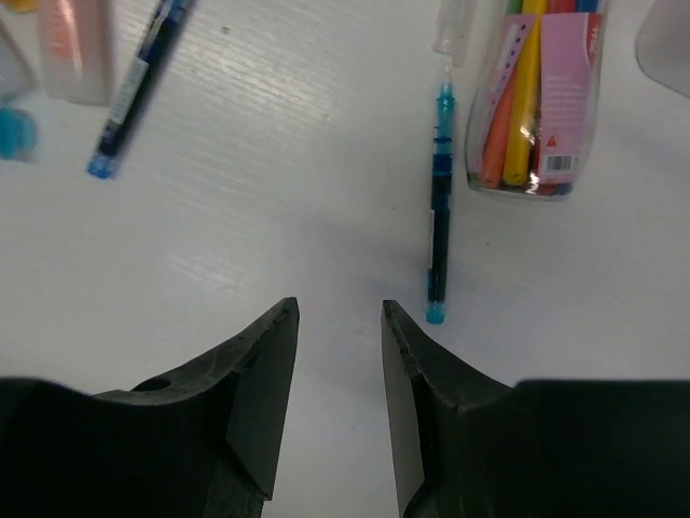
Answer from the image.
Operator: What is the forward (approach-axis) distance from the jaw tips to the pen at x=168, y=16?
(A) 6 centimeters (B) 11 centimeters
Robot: (B)
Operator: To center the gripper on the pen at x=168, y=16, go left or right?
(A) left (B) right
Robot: (A)
